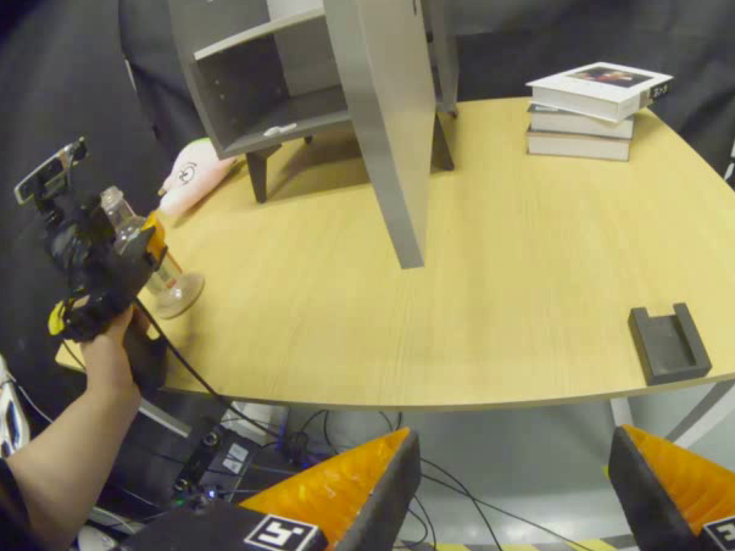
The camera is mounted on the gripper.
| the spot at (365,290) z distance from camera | 427 millimeters |
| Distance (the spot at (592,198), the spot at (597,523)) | 895 millimeters |
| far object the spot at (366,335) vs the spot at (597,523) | the spot at (597,523) |
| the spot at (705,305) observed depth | 259 millimeters |
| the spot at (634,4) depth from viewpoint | 568 millimeters |
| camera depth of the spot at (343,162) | 694 millimeters |
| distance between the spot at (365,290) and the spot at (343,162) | 369 millimeters |
